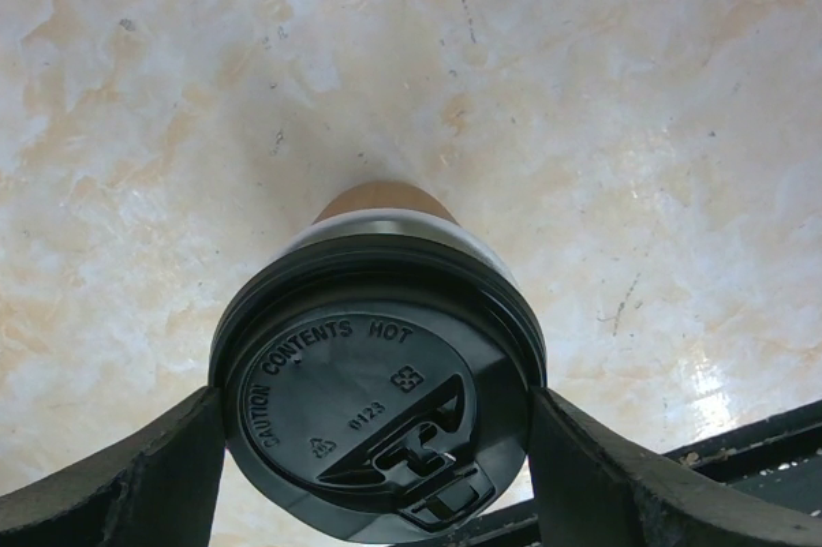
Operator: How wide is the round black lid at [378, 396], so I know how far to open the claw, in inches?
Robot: Looks like 3.4 in.
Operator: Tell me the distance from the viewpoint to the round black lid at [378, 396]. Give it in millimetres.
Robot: The round black lid at [378, 396] sits about 144 mm away.
